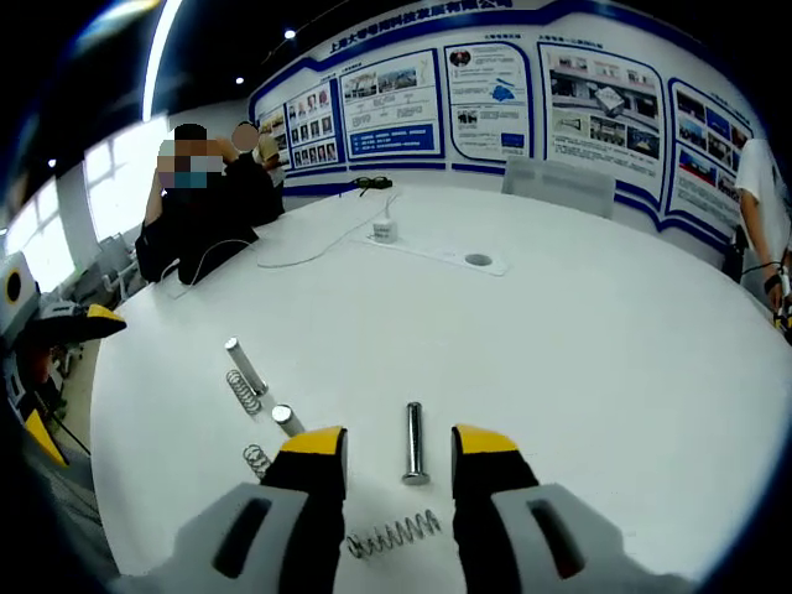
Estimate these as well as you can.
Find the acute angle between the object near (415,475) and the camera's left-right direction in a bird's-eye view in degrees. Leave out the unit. 89
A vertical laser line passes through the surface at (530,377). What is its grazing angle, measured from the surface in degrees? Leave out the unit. 90
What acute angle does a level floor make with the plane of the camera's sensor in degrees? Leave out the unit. 57
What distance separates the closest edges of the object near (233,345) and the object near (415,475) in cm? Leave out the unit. 12.1
